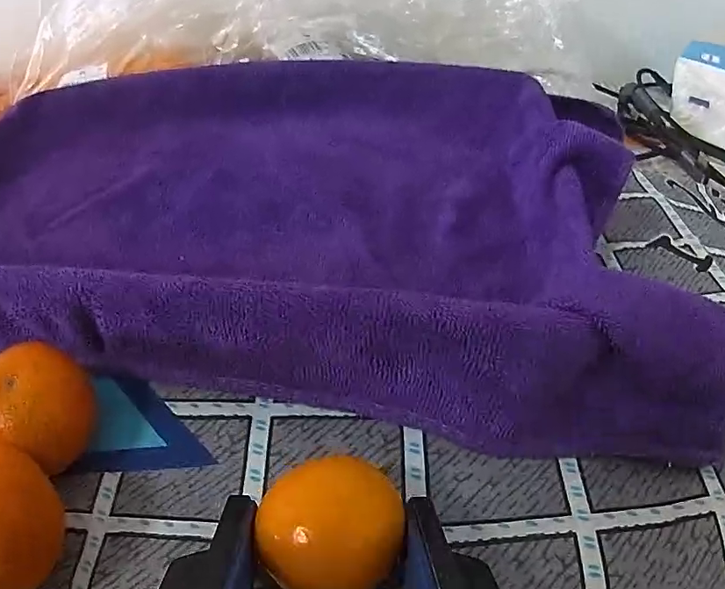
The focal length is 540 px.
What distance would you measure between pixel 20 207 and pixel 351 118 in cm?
18.7

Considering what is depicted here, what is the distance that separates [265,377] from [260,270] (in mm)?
55

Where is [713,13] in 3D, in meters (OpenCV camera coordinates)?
(0.330, -0.278, 0.381)

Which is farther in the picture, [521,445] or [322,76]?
[322,76]

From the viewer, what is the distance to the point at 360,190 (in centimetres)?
23.0

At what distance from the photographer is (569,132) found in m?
0.191

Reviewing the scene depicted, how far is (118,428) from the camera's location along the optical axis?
146 millimetres

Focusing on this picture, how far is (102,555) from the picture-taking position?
11.4 centimetres

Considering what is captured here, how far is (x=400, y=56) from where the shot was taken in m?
0.316

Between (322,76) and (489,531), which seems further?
(322,76)

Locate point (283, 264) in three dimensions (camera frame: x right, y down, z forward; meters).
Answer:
(-0.028, -0.011, 0.192)

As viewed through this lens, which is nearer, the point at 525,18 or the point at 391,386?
the point at 391,386

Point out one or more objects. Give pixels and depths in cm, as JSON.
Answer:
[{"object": "single orange", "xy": [330, 530], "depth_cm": 9.2}]

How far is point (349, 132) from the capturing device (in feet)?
0.924

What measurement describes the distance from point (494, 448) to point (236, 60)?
0.297 meters

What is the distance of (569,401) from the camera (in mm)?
127

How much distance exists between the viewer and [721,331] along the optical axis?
0.122m

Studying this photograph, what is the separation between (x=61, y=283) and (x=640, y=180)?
256 mm
